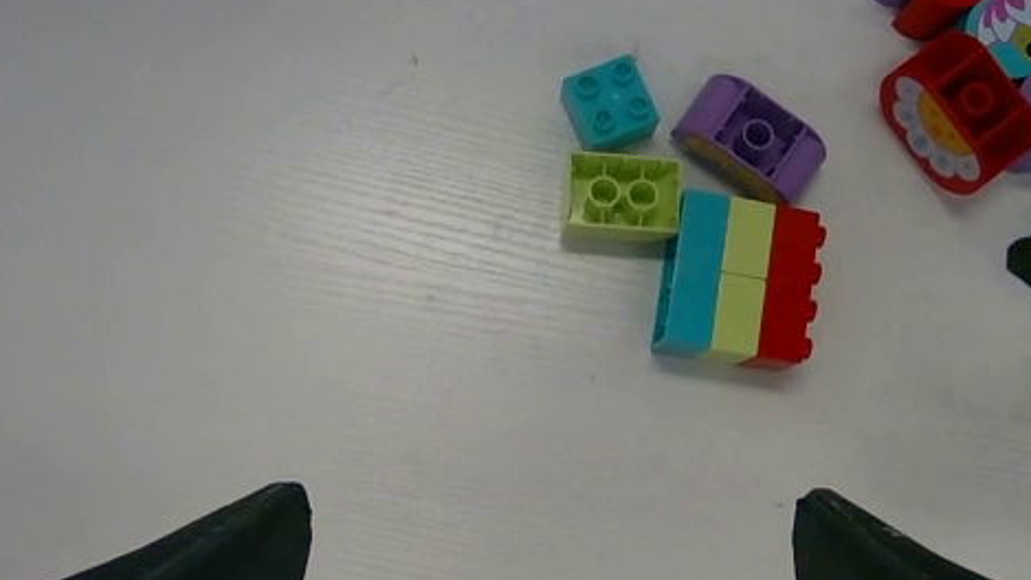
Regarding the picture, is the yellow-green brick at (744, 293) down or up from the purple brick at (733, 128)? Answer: down
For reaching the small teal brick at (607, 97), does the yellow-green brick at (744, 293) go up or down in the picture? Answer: up
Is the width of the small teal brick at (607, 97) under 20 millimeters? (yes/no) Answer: no
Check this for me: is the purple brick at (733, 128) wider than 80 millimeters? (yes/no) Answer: no
